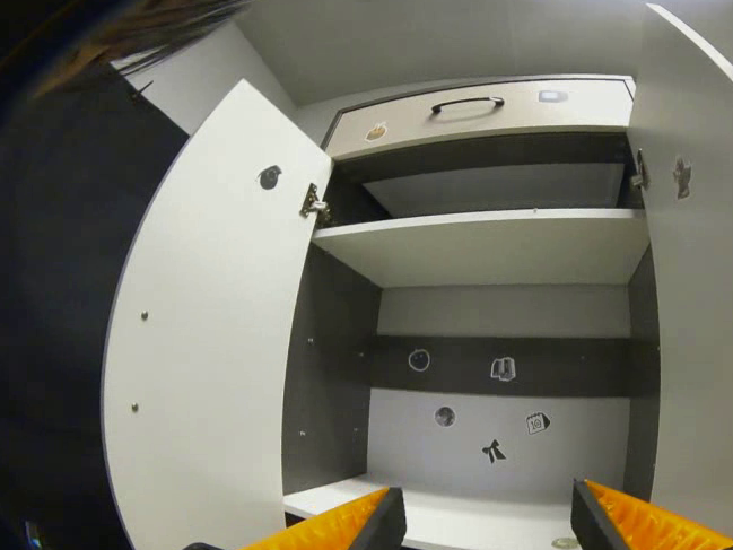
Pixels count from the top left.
point column 322, row 544 z-depth ... 9 centimetres
farthest of point column 433, row 523 and point column 214, row 495 ... point column 433, row 523
range point column 487, row 258 to point column 433, row 523 ... 46 centimetres
range point column 514, row 481 to point column 441, row 490 ... 14 centimetres
depth of point column 441, row 490 ... 53 centimetres
point column 487, row 258 distance to camera ... 54 centimetres
distance from camera to point column 514, row 481 ... 50 centimetres
